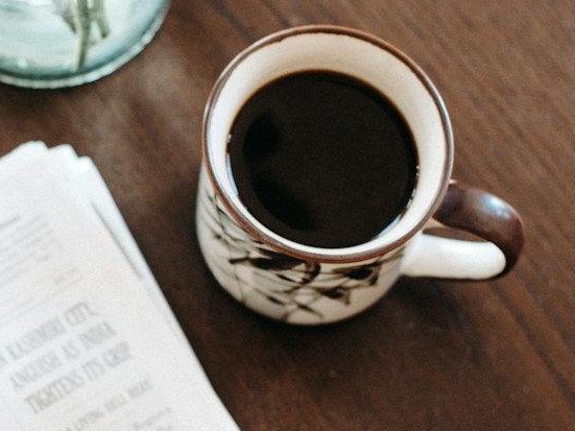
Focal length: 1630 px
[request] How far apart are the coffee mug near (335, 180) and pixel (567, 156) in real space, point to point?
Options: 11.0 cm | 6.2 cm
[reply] 11.0 cm
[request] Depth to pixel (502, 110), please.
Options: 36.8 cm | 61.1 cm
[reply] 61.1 cm
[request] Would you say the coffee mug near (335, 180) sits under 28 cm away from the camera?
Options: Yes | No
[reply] No
